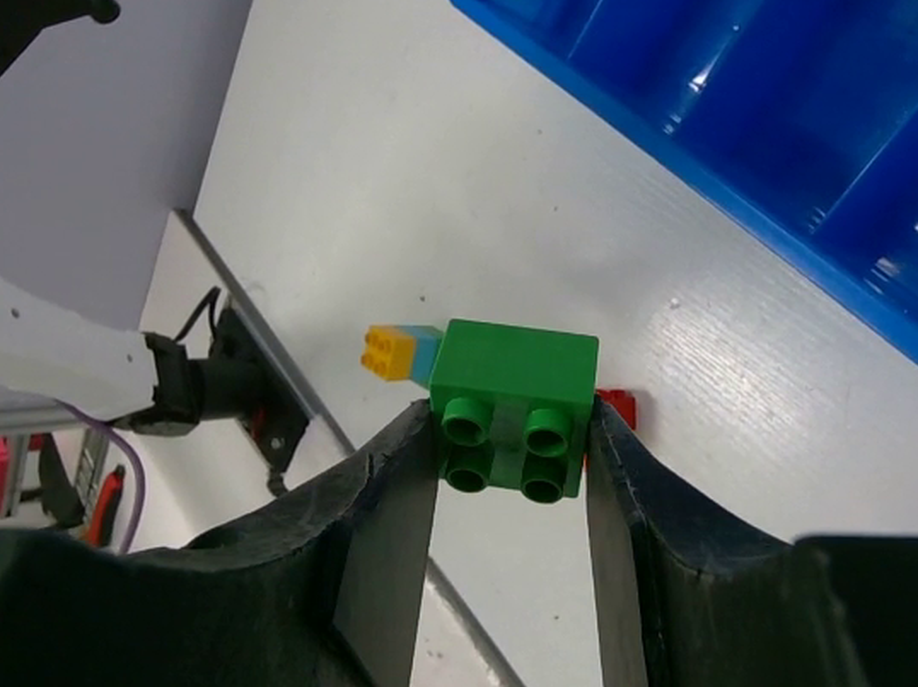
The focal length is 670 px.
Q1. Is the left half of the image free of the part of the blue tray at (854, 84)?
A1. Yes

Q2. Would pulling the blue tray at (854, 84) to the right bring it closer to the centre of the photo?
A2. No

